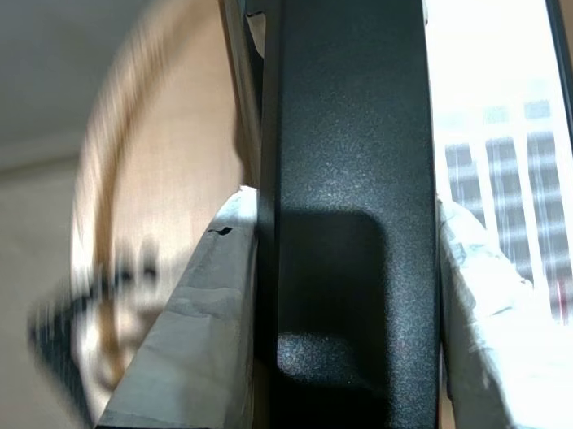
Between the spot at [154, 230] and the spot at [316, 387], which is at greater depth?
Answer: spot at [154, 230]
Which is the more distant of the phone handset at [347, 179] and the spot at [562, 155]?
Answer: spot at [562, 155]
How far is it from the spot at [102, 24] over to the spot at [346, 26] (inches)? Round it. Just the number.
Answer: 18
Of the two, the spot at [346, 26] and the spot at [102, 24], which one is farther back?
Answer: spot at [102, 24]
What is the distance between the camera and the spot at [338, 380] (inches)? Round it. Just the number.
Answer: 4
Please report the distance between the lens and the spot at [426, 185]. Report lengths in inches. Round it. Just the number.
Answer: 4
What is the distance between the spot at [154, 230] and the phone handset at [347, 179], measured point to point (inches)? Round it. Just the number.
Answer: 7
